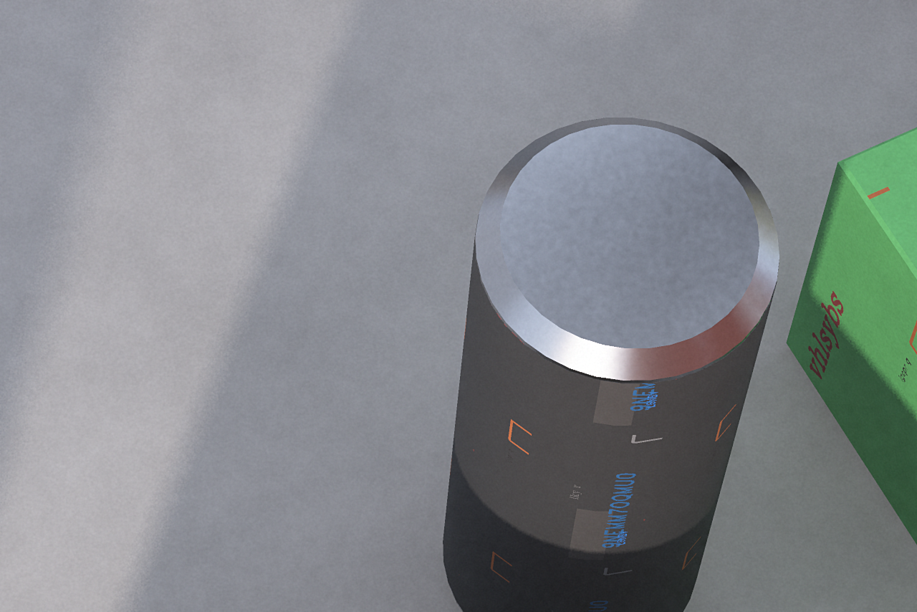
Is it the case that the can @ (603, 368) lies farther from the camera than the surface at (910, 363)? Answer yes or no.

No

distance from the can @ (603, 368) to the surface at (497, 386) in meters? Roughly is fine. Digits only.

0.03

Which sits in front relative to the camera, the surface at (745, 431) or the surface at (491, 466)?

surface at (491, 466)

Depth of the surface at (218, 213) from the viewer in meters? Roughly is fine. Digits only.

0.72

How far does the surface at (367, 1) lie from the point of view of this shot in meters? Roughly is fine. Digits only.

0.75

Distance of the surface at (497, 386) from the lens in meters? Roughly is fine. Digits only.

0.58

